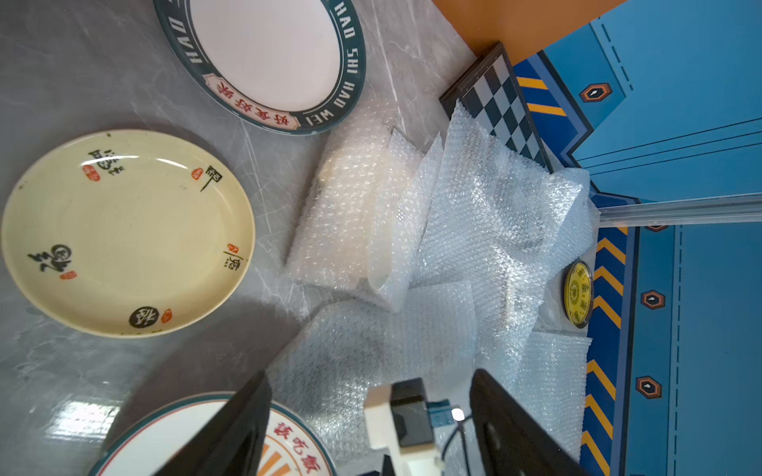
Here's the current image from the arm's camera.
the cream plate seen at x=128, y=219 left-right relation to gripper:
Left
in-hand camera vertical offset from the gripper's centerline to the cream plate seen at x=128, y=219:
Up by 0.2 centimeters
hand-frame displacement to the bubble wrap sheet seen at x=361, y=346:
Left by 1.4 centimeters, then down by 17.5 centimeters, then forward by 17.2 centimeters
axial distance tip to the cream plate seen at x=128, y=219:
13.3 centimeters
